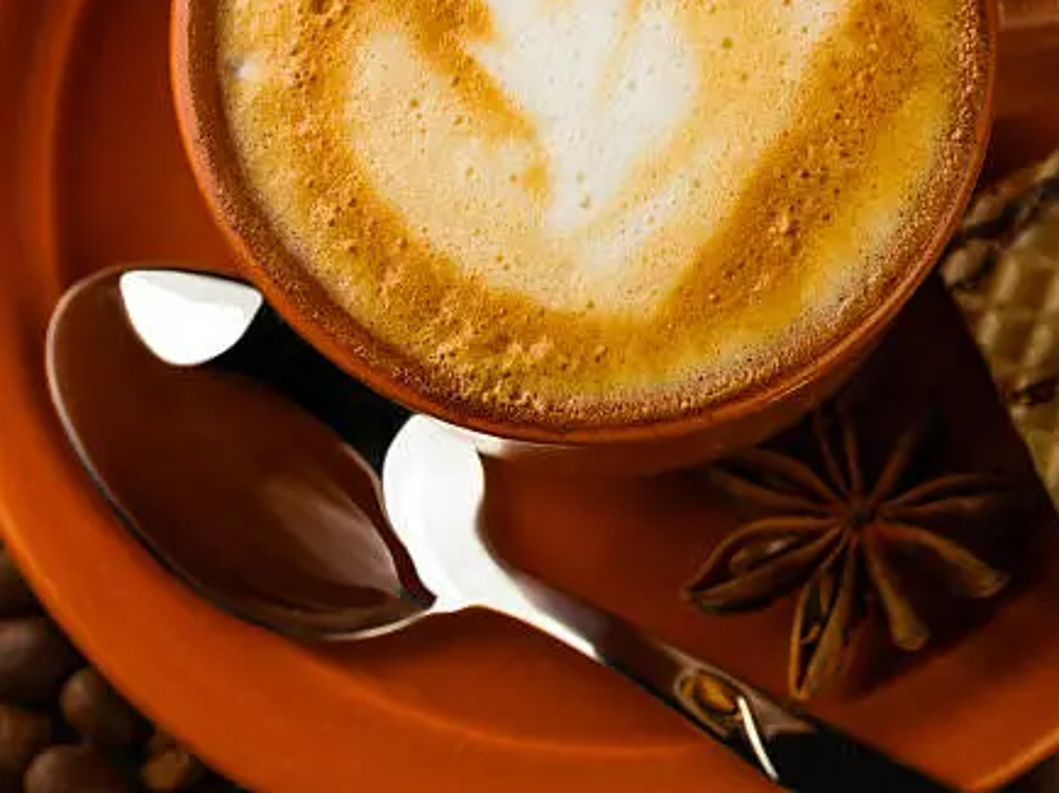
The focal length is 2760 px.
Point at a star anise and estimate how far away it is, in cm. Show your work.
Pixel: (845, 542)
Edge pixels: (686, 586), (1013, 501)
Size in the image = √((1013 - 686)² + (586 - 501)²) = 338 px
True size ≈ 3.2 cm
Depth = focal length × true size / size in the image = 2760 × 3.2 / 338 = 26.1 cm
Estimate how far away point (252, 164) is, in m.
0.214
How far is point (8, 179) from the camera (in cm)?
25.0
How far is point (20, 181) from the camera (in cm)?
25.0
